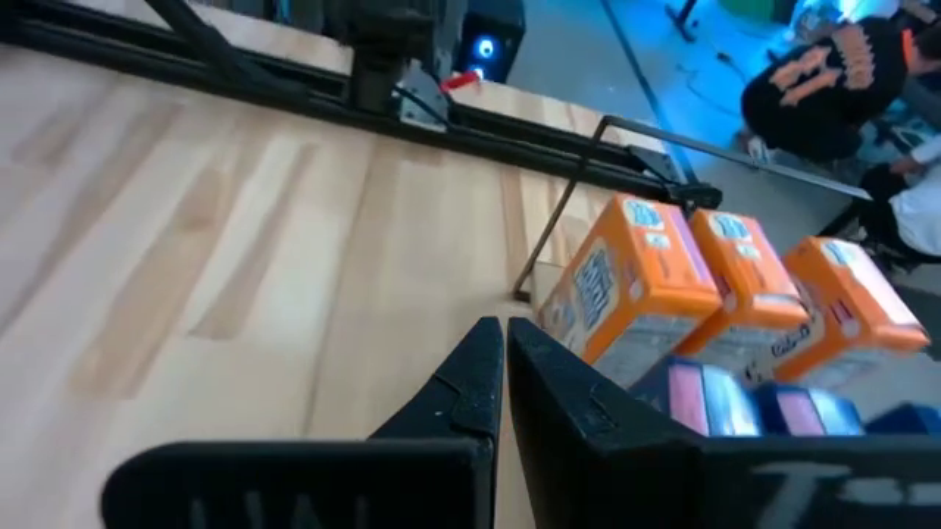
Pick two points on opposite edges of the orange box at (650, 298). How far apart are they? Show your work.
Actual size ≈ 8.1 cm
Endpoints: (580, 247), (693, 329)
Size in pixels = sqrt((693 - 580)^2 + (329 - 247)^2) = 140 px
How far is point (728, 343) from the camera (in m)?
0.255
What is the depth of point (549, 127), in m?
0.587
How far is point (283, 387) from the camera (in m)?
0.313
